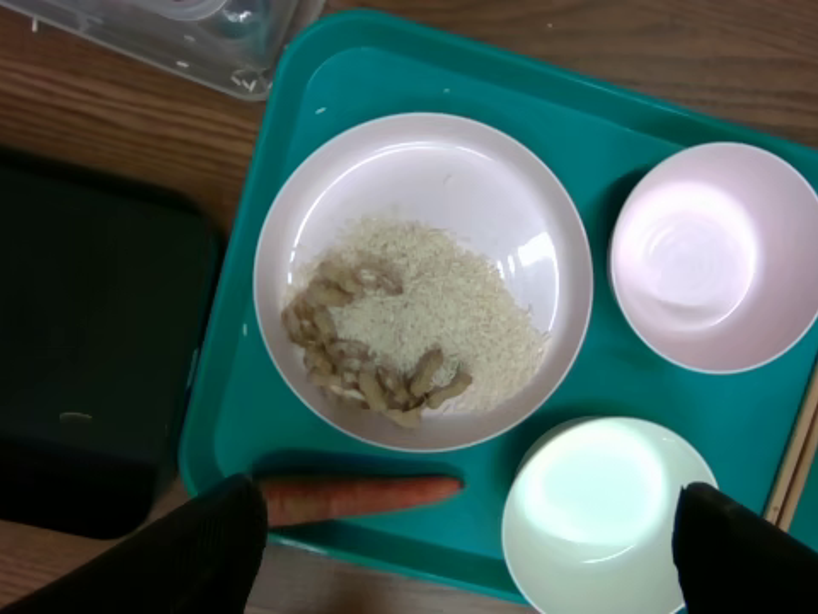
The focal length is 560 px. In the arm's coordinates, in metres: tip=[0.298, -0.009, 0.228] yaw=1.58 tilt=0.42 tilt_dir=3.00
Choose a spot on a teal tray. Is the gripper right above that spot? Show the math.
Teal tray: at (374, 67)
Going straight down, the gripper lands at: (443, 352)
Offset right in the image ≈ -0.041 m
Offset up in the image ≈ 0.160 m
Image right, in the arm's axes = (cos(yaw), sin(yaw)) = (cos(1.58), sin(1.58)) = (-0.009, 1.000)
Image up, in the arm's axes = (-sin(yaw), cos(yaw)) = (-1.000, -0.009)
Move = offset right · image right + offset up · image up = -0.041 · (-0.009, 1.000) + 0.160 · (-1.000, -0.009) = (-0.160, -0.042) m
Target = tip + move = (0.298, -0.009) + (-0.160, -0.042) = (0.138, -0.051) m
Distance to move = √((-0.160)² + (-0.042)²) = 0.165 m
Lined up (within 0.02 m)? 0.165 ≥ 0.02, so no
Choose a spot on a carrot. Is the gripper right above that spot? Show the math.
Carrot: at (305, 500)
Going straight down, the gripper lands at: (443, 352)
Offset right in the image ≈ -0.076 m
Offset up in the image ≈ -0.081 m
Image right, in the arm's axes = (cos(yaw), sin(yaw)) = (cos(1.58), sin(1.58)) = (-0.009, 1.000)
Image up, in the arm's axes = (-sin(yaw), cos(yaw)) = (-1.000, -0.009)
Move = offset right · image right + offset up · image up = -0.076 · (-0.009, 1.000) + (-0.081) · (-1.000, -0.009) = (0.082, -0.075) m
Target = tip + move = (0.298, -0.009) + (0.082, -0.075) = (0.380, -0.084) m
Distance to move = √(0.082² + (-0.075)²) = 0.111 m
Lined up (within 0.02 m)? 0.111 ≥ 0.02, so no
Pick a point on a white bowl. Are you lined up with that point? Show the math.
White bowl: at (721, 244)
Going straight down, the gripper lands at: (443, 352)
Offset right in the image ≈ 0.164 m
Offset up in the image ≈ 0.062 m
Image right, in the arm's axes = (cos(yaw), sin(yaw)) = (cos(1.58), sin(1.58)) = (-0.009, 1.000)
Image up, in the arm's axes = (-sin(yaw), cos(yaw)) = (-1.000, -0.009)
Move = offset right · image right + offset up · image up = 0.164 · (-0.009, 1.000) + 0.062 · (-1.000, -0.009) = (-0.063, 0.163) m
Target = tip + move = (0.298, -0.009) + (-0.063, 0.163) = (0.235, 0.154) m
Distance to move = √((-0.063)² + 0.163²) = 0.175 m
Lined up (within 0.02 m)? 0.175 ≥ 0.02, so no
